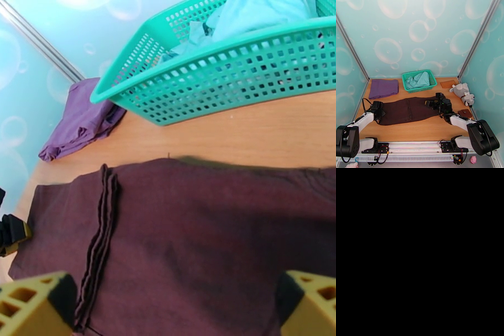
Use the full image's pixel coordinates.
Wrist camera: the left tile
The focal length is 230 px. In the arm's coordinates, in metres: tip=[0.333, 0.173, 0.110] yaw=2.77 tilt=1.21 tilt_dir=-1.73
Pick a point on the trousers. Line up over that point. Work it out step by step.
Trousers: pixel (214, 231)
Spot straight below the gripper: (235, 302)
Error right in the picture ≈ -0.011 m
Error up in the picture ≈ 0.060 m
Picture right, in the arm's axes = (cos(yaw), sin(yaw)) = (cos(2.77), sin(2.77)) = (-0.932, 0.363)
Picture up, in the arm's axes = (-sin(yaw), cos(yaw)) = (-0.363, -0.932)
Move = error right · picture right + error up · picture up = -0.011 · (-0.932, 0.363) + 0.060 · (-0.363, -0.932) = (-0.012, -0.060) m
Target = tip + move = (0.333, 0.173) + (-0.012, -0.060) = (0.321, 0.113) m
Distance to move = √((-0.012)² + (-0.060)²) = 0.061 m
Lined up before the move (within 0.02 m)? 0.061 ≥ 0.02, so no
